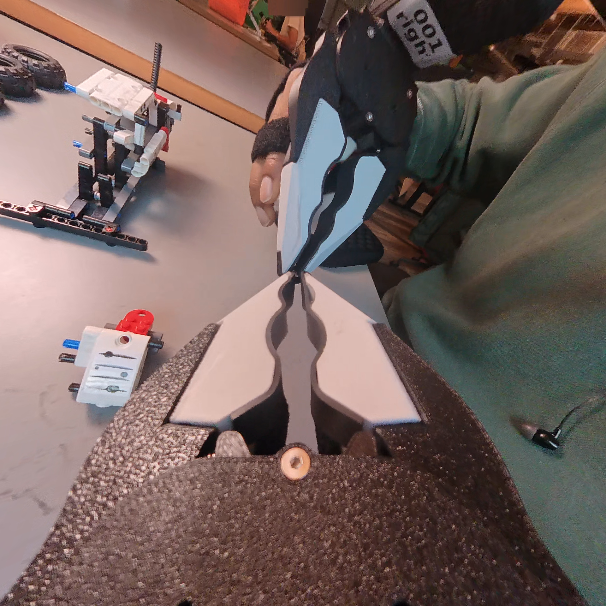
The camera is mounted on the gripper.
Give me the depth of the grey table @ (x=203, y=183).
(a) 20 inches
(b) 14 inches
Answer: (b)
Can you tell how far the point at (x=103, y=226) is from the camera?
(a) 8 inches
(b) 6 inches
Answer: (a)
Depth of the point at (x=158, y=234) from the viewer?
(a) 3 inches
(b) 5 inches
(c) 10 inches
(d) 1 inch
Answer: (c)
